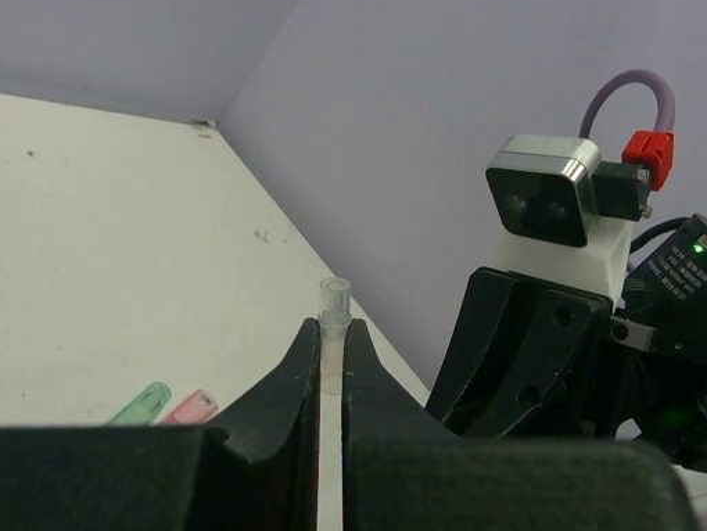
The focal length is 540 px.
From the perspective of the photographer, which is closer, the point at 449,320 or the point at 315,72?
the point at 449,320

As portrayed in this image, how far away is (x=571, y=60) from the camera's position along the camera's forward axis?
0.691 metres

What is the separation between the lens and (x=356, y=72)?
84.9 centimetres

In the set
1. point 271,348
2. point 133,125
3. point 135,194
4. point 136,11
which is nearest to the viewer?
point 271,348

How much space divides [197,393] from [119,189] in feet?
0.984

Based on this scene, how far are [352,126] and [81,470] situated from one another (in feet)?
2.818

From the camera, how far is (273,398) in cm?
9.2

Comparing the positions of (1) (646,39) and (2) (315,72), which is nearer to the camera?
(1) (646,39)

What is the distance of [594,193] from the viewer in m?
0.210

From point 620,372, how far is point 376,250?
25.59 inches

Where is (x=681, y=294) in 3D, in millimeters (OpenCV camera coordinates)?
(156, 14, 252)

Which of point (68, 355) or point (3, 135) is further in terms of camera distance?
point (3, 135)

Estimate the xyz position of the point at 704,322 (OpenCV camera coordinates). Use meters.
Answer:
(0.165, 0.027, 0.248)

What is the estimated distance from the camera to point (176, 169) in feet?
2.554

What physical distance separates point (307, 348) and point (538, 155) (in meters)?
0.137

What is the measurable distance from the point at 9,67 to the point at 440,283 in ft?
2.074

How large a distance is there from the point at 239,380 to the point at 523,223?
0.407 meters

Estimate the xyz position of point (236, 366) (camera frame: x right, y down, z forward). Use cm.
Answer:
(-12.4, 10.7, 57.4)

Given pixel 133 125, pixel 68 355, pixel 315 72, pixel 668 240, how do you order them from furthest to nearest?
1. pixel 315 72
2. pixel 133 125
3. pixel 68 355
4. pixel 668 240

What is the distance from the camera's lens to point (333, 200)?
88.8 centimetres

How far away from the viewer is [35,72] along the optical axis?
2.275ft

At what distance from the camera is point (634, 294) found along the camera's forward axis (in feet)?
0.868

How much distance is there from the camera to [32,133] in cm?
63.6
